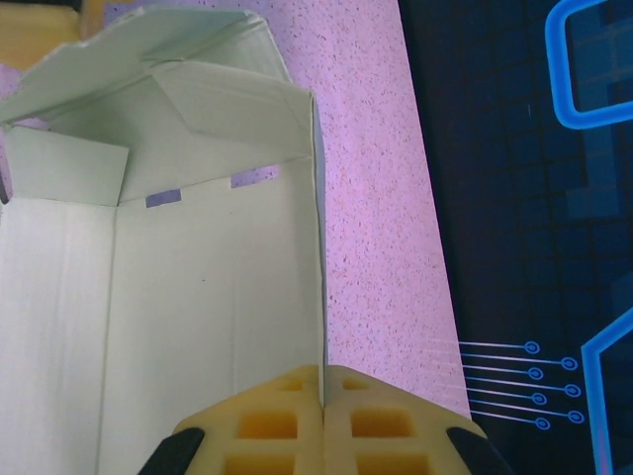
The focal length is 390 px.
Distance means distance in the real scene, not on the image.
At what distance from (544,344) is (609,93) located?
11.67 inches

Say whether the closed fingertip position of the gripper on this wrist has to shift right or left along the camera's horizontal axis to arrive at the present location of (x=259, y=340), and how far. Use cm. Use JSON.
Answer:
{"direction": "left", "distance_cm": 2.4}

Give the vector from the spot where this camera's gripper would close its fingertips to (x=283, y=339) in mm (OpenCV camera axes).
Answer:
(-15, 3, 54)

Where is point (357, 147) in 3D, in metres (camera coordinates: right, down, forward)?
(0.037, -0.087, 0.360)

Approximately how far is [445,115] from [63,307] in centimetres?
45.9

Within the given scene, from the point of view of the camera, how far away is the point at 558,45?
40.1 cm

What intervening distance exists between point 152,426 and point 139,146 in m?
0.119

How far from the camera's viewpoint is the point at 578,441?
490 millimetres

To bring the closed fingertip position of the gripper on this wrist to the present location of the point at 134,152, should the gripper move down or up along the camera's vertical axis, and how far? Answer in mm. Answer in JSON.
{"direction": "up", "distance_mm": 73}

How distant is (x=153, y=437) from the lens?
0.162 meters

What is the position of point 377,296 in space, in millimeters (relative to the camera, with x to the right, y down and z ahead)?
(56, 52, 367)

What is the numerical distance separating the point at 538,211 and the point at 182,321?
433 millimetres

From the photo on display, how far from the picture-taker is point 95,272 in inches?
6.64

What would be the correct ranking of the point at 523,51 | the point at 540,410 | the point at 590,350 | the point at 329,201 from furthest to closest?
1. the point at 540,410
2. the point at 590,350
3. the point at 523,51
4. the point at 329,201

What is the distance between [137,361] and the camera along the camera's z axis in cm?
16.7

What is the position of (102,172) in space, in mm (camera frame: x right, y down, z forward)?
(-93, -30, 165)

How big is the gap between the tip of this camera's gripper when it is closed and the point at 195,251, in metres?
0.094

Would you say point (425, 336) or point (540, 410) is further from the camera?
point (540, 410)

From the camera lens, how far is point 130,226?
176 millimetres

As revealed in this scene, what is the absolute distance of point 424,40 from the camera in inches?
18.71

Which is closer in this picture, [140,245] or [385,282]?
[140,245]

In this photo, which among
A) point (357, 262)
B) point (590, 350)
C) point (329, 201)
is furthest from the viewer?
point (590, 350)

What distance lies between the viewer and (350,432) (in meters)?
0.063

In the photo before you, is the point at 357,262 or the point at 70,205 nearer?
the point at 70,205

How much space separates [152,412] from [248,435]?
0.116 meters

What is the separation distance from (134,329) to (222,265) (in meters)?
0.051

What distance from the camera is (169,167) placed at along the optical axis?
167mm
